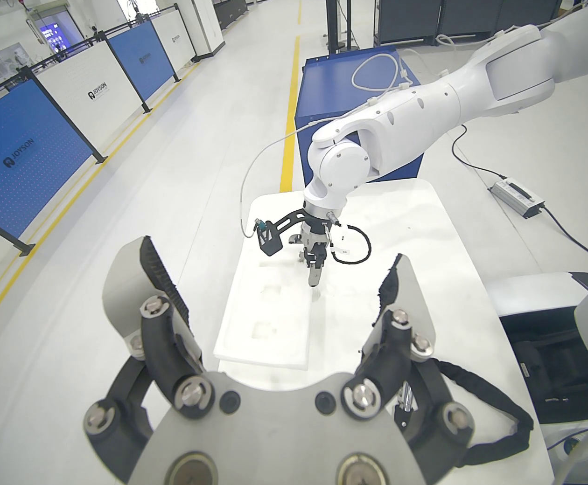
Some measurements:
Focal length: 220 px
How far from the camera would you say the grey power brick at pixel <517, 197> is? (in cm) Format: JSON
Answer: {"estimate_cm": 130}
How far from the camera would you say the spot at <457, 284> is? (in cm) Format: JSON
Answer: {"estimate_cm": 52}
How far from the camera would you say the spot at <101, 109> is? (in cm) Format: JSON
Answer: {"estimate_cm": 280}
How far from the camera would you say the spot at <43, 158> is? (in cm) Format: JSON
Answer: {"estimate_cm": 216}
How far from the camera would you say the foam tray at pixel <271, 316> is? (in cm) Format: JSON
Answer: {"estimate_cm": 51}
How far from the camera would you say the spot at <304, 250> is? (in cm) Format: JSON
Answer: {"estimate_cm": 47}
If you stretched a string from the spot at <101, 109> straight to the foam tray at pixel <271, 316>, how long would it be? (in cm) Format: JSON
Answer: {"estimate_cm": 400}
I want to know how far the spot at <130, 123> is from the camera. (in cm) Format: JSON
Answer: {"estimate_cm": 334}
